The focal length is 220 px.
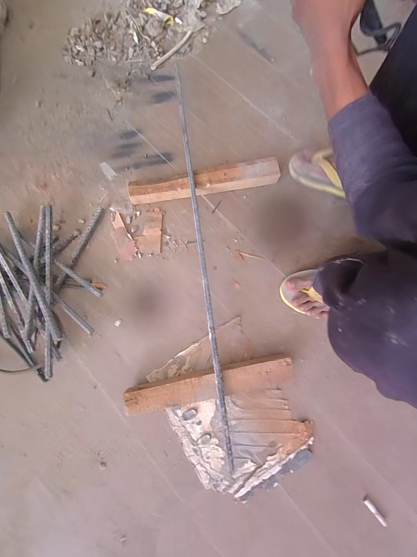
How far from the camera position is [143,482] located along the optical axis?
0.43 metres

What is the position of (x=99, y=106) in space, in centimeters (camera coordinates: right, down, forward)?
(-30.5, -48.2, 57.2)

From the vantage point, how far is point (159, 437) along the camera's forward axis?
442 millimetres

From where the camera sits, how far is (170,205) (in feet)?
1.74

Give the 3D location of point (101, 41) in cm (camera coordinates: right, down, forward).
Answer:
(-32.7, -73.0, 61.9)

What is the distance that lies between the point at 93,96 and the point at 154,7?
1.269 ft

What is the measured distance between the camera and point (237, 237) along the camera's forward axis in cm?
51.8

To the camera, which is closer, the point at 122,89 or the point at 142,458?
the point at 142,458

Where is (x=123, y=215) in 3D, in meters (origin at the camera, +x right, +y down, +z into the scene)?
(-0.208, -0.156, 0.517)

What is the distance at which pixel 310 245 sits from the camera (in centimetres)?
51.5

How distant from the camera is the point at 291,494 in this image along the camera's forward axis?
1.387 feet

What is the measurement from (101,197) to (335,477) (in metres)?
0.78

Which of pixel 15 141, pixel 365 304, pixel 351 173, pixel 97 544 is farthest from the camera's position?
pixel 15 141

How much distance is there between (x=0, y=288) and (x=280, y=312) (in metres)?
0.61

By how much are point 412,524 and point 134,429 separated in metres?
0.53

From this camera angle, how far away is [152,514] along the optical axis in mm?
420

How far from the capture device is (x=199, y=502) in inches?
16.49

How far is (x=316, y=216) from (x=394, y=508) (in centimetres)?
57.6

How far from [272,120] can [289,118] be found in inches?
1.79

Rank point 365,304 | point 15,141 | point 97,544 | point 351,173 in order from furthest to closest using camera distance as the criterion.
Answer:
point 15,141 → point 97,544 → point 351,173 → point 365,304

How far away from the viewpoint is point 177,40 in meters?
0.63

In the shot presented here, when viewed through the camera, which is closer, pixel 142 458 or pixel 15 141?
pixel 142 458

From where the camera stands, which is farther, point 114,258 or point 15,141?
point 15,141
